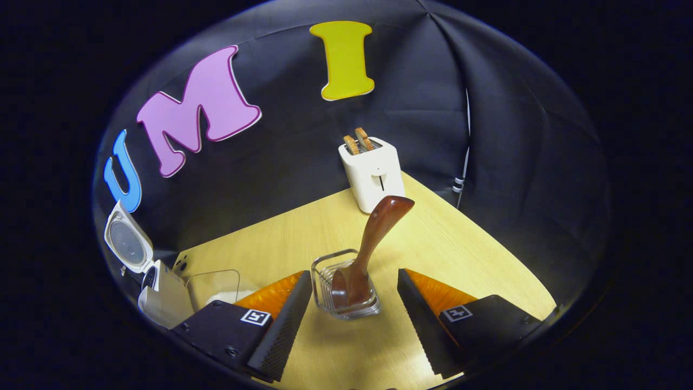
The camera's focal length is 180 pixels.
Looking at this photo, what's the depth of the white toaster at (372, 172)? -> 37.0cm
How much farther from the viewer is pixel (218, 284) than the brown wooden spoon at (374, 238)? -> 17.8cm
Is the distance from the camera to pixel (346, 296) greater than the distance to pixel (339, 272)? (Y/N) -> N
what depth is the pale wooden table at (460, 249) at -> 26.9cm
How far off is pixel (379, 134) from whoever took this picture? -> 51.2cm
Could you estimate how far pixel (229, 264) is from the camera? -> 41.5cm
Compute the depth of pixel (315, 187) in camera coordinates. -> 56.7cm
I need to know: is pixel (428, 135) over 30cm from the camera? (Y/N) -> Y
